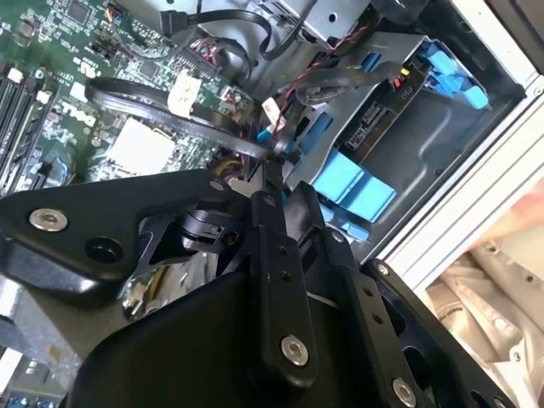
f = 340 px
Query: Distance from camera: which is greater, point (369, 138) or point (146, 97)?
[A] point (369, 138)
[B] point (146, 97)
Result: [A]
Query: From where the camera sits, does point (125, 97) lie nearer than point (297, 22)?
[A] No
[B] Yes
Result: [B]
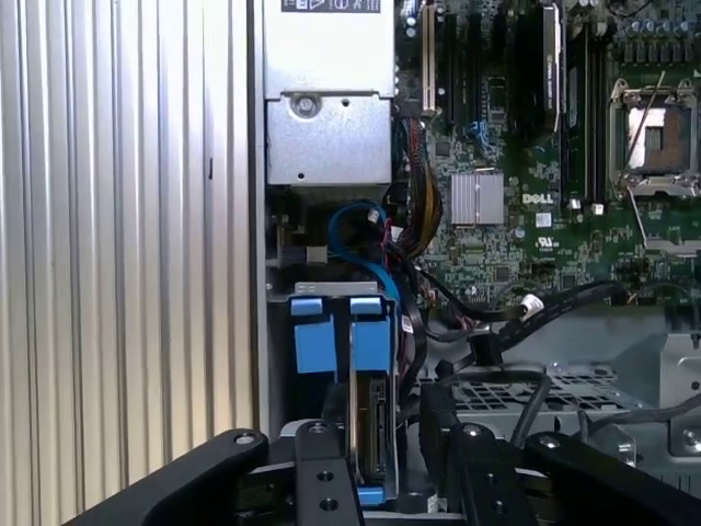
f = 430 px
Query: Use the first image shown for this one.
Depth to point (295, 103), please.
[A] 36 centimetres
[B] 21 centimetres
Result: [B]
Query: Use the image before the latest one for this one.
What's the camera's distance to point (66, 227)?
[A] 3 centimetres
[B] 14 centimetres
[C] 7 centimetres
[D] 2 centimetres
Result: [C]
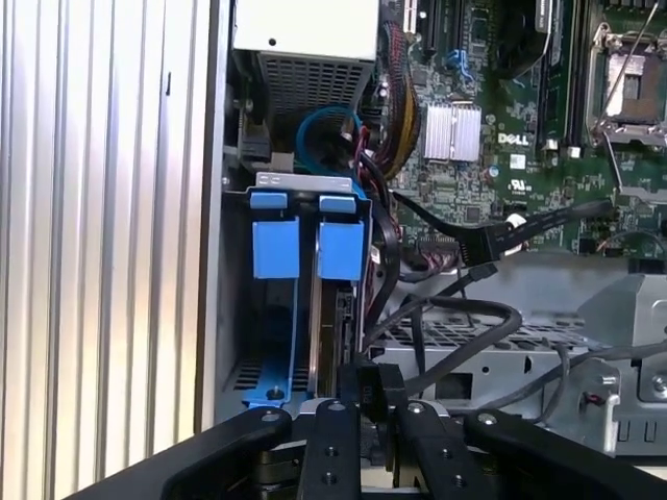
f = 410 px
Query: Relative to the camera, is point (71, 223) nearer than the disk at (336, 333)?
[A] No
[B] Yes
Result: [A]
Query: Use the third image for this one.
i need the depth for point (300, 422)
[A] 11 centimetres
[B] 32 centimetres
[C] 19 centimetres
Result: [A]
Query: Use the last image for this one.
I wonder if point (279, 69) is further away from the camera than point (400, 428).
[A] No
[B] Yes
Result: [B]
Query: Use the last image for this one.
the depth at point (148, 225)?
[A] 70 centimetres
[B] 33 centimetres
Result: [B]
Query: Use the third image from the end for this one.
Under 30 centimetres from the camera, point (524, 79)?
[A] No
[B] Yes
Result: [B]
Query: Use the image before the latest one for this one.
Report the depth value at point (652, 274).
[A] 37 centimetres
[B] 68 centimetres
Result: [A]
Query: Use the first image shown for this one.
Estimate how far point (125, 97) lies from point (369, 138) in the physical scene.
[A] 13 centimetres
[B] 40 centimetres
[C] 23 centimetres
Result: [A]
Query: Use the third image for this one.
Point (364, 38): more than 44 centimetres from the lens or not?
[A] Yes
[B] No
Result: [B]
